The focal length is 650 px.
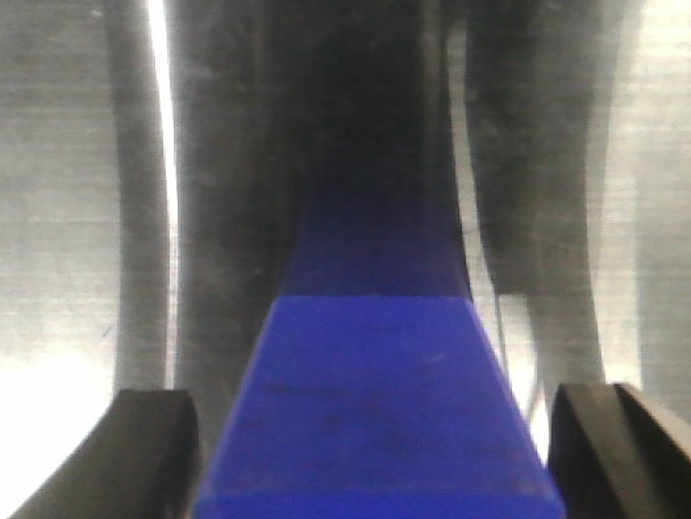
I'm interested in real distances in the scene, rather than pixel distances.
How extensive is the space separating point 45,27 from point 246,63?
0.039 m

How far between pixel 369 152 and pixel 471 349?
4.7cm

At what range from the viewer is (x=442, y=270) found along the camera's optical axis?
14.3 cm

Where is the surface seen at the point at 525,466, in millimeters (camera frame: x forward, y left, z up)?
(77, -21, -25)

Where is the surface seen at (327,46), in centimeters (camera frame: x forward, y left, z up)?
(13.1, 0.4, 4.3)

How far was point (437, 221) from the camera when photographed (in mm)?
140

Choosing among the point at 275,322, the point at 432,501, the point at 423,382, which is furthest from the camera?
the point at 275,322

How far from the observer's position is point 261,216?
0.141m

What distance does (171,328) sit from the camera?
14.8 centimetres

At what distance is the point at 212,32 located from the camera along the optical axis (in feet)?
0.430

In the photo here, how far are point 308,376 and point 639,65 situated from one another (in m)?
0.091

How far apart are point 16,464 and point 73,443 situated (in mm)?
15

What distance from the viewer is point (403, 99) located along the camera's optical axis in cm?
13.3

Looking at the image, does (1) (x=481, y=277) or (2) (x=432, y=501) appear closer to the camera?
(2) (x=432, y=501)

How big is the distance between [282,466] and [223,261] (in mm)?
67

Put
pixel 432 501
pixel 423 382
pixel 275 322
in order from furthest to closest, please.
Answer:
pixel 275 322 → pixel 423 382 → pixel 432 501

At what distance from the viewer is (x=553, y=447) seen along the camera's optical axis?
0.107 m

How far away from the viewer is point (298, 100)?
0.134 m

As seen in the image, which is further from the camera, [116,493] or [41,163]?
[41,163]

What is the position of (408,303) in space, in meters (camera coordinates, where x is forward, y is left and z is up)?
(0.140, -0.014, -0.009)

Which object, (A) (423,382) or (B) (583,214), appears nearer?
(A) (423,382)

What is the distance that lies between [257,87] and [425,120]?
35 mm

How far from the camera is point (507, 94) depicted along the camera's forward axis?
0.133m
